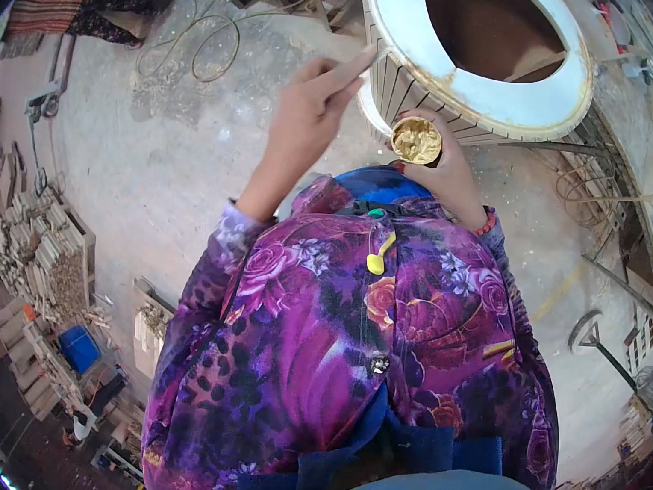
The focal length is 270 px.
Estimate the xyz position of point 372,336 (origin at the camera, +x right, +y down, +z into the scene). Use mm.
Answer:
(29, 58, 159)

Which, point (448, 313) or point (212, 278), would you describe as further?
point (212, 278)

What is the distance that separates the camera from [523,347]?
0.238 metres

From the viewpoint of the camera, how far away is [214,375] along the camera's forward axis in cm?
14.8

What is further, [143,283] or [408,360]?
[143,283]

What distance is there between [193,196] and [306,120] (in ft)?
4.107

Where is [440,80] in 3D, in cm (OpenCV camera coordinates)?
(11.7, -17.1, 21.6)

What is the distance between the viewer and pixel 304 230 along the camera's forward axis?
21.6 centimetres

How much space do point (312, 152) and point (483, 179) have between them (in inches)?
45.45

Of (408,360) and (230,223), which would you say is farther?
(230,223)

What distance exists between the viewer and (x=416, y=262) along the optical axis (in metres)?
0.188

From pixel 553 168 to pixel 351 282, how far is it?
1.453m

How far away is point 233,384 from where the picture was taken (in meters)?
0.143

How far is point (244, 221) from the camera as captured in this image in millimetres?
253

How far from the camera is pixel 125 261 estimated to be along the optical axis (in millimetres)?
1564

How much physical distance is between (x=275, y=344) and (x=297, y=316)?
0.024 m

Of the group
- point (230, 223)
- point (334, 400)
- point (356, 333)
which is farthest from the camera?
point (230, 223)

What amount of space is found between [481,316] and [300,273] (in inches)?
5.40

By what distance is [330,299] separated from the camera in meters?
0.172

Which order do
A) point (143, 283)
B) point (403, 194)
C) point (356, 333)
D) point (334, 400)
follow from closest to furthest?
point (334, 400), point (356, 333), point (403, 194), point (143, 283)

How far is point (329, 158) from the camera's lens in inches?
45.71

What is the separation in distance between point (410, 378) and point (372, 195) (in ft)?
0.681

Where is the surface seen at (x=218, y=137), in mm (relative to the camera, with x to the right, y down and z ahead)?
(-540, -539, 1164)
